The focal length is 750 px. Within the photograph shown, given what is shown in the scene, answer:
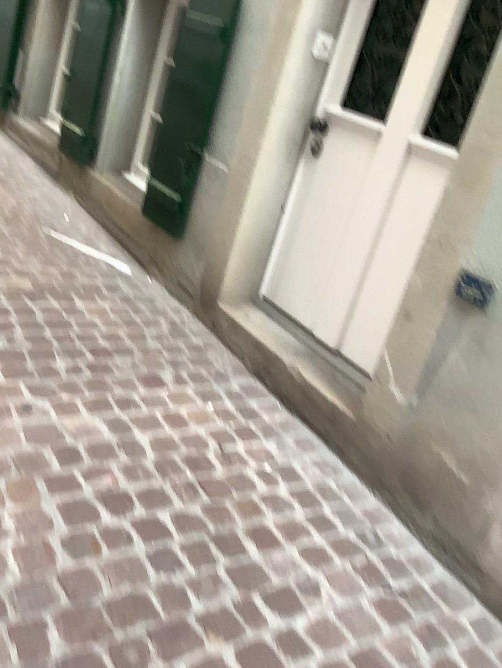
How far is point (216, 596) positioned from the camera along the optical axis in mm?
1765

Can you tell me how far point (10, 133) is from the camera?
179 inches

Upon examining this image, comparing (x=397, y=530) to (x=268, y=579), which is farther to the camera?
(x=397, y=530)

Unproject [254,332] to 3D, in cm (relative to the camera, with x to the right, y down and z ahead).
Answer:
(1, -1, 290)

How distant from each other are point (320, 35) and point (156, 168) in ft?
3.16

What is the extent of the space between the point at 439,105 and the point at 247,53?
817mm

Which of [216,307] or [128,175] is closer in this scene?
[216,307]

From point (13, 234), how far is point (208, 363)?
1198 mm

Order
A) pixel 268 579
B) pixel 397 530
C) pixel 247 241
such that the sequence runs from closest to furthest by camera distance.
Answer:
pixel 268 579 < pixel 397 530 < pixel 247 241

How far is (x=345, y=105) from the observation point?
2.80 meters

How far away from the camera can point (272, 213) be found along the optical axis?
303 centimetres

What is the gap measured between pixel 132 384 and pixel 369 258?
0.95 meters

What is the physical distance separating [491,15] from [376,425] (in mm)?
1278

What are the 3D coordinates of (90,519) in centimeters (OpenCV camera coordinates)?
(-40, 46, 186)

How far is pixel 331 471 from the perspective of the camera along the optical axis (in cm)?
243

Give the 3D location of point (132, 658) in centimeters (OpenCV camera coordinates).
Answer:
(-24, 66, 155)

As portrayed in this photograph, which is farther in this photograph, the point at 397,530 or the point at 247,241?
the point at 247,241

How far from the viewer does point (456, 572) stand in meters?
2.11

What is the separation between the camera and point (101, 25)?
3.98m

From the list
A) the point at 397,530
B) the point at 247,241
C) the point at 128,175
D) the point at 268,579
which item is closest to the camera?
the point at 268,579

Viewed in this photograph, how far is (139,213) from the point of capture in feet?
12.0

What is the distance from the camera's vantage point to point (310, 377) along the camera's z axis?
2.68 m

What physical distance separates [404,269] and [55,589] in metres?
1.52
